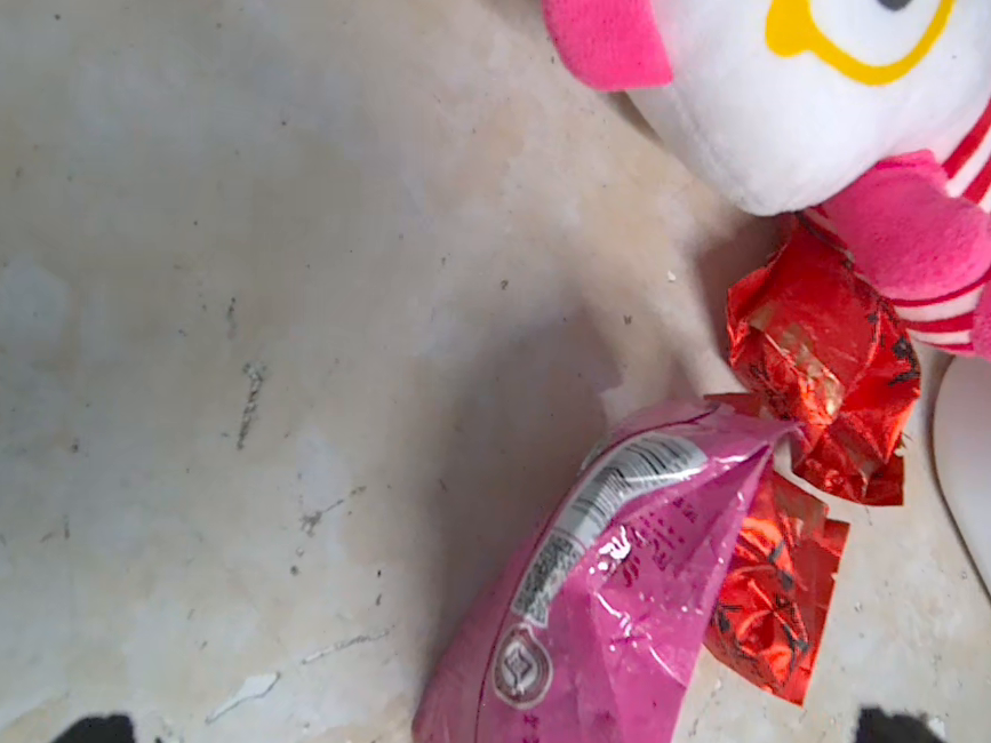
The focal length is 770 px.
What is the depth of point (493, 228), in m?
0.202
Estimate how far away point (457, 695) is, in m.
0.161
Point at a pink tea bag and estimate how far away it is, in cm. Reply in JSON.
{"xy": [557, 689], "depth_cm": 15.0}
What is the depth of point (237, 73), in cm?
16.7
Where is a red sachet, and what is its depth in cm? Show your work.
Position in the image: (823, 356)
Opposite edges: (767, 263), (903, 485)
Span in the image = sqrt((903 - 767)^2 + (485 - 263)^2) = 260 px
Actual span: about 7.7 cm
Depth = focal length * actual span / span in the image = 770 * 7.7 / 260 = 22.8 cm
